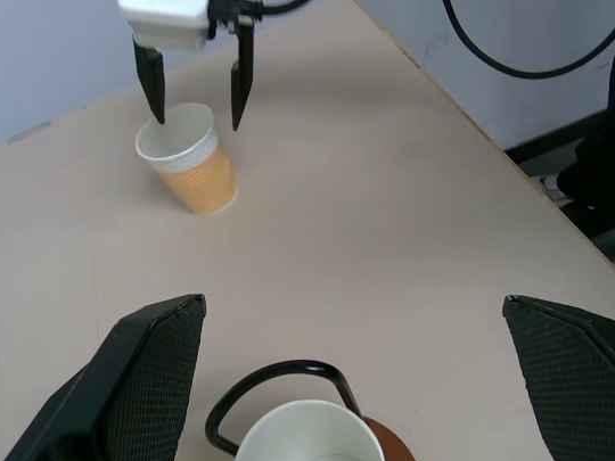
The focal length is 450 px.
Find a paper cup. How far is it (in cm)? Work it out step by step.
Location: (203, 173)
Edge pixels: (157, 171), (223, 148)
Apparent span = √((223 - 157)² + (171 - 148)²) = 70 px
Actual span ≈ 6.0 cm
Depth = focal length · actual span / apparent span = 450 · 6.0 / 70 = 38.6 cm
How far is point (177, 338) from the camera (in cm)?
8.6
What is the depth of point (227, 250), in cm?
40.6
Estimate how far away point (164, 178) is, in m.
0.40
